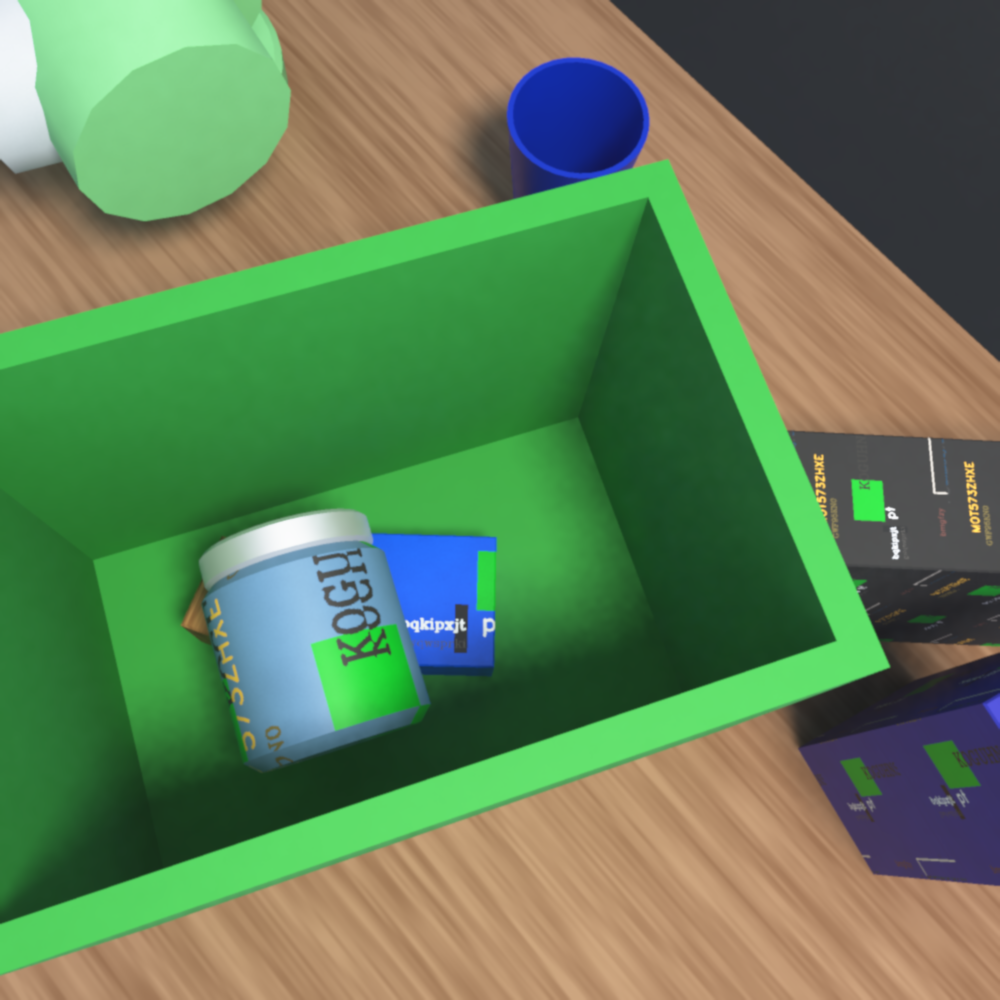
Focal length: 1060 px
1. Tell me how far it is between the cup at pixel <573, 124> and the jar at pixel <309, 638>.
33.4 centimeters.
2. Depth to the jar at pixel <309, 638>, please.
42.6 centimeters.
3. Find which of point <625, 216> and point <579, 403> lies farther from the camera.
Point <579, 403>.
